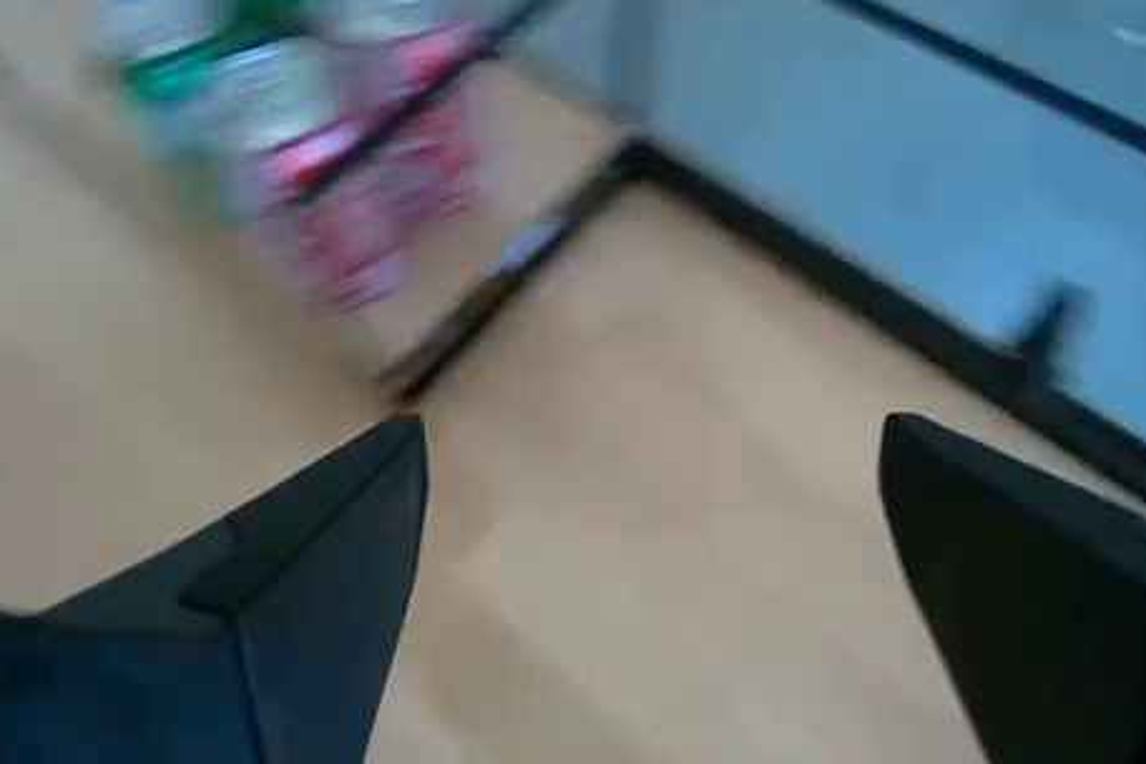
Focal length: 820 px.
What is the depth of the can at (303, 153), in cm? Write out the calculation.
True size ≈ 12.9 cm
Edges: (265, 47), (360, 307)
Apparent size = √((360 - 265)² + (307 - 47)²) = 277 px
Distance = focal length · true size / apparent size = 820 · 12.9 / 277 = 38.2 cm
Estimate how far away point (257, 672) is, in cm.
5.9
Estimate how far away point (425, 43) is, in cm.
34.3
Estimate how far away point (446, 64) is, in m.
0.352
